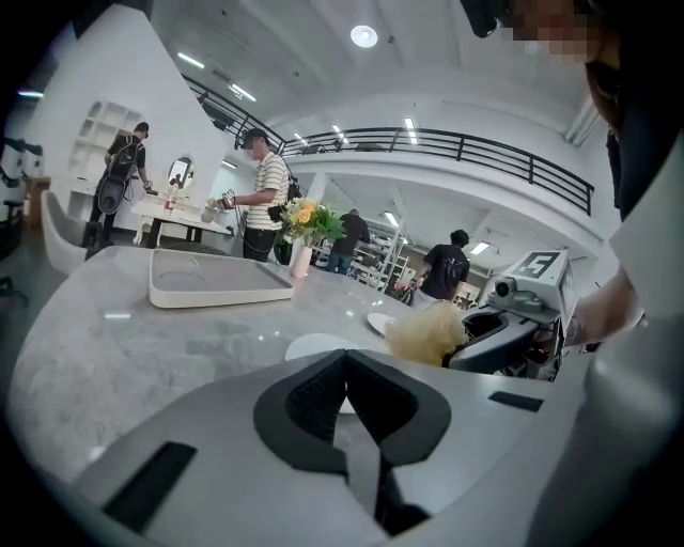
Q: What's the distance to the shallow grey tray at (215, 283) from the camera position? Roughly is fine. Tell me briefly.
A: Measured from the camera, the shallow grey tray at (215, 283) is 0.3 meters away.
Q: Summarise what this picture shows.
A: A wide-angle view past a gripper's dark jaws shows a tabletop with a tray, plates and flowers, with several people standing in a bright, white-walled room with an upper level.
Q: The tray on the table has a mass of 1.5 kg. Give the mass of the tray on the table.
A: The tray has a mass of 1.5 kg.
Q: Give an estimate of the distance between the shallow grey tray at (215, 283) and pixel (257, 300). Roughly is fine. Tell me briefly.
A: The estimated distance from pixel (257, 300) to the shallow grey tray at (215, 283) is 0.1 meters.
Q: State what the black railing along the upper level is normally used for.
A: Keeping people from falling
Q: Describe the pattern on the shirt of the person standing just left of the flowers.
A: The shirt has horizontal stripes, dark on a pale background.
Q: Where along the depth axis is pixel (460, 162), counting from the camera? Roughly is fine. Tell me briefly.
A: From the lens, pixel (460, 162) is about 1.8 meters away.
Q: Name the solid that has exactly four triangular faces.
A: A tetrahedron
